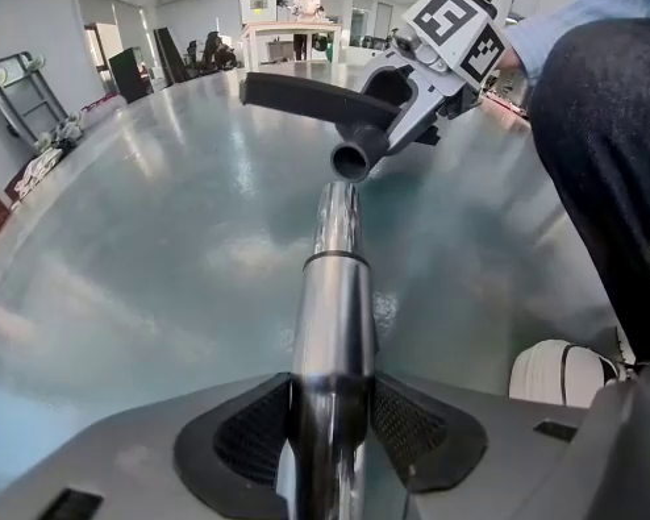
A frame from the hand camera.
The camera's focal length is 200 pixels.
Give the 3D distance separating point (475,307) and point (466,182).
205 millimeters.
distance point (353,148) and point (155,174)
308 millimeters.
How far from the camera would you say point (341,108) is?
183 millimeters.
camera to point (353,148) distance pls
171 millimeters.
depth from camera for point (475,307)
153 millimeters.
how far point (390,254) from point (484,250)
116 millimeters.
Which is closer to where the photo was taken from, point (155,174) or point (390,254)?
Point (390,254).
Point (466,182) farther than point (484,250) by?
70 millimeters.
